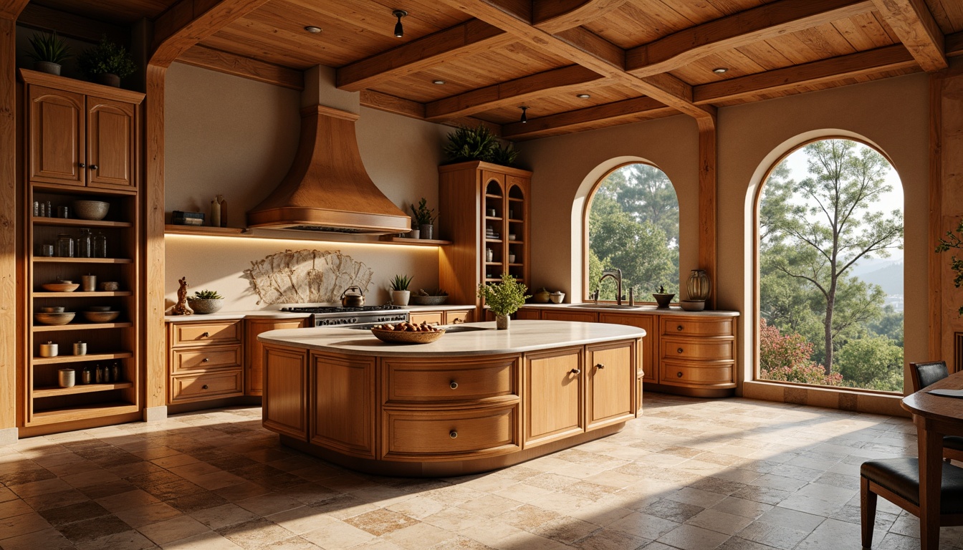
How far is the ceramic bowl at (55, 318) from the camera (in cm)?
485.9
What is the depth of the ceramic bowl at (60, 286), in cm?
490.6
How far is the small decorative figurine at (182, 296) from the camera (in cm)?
570.3
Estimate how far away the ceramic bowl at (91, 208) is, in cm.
505.9
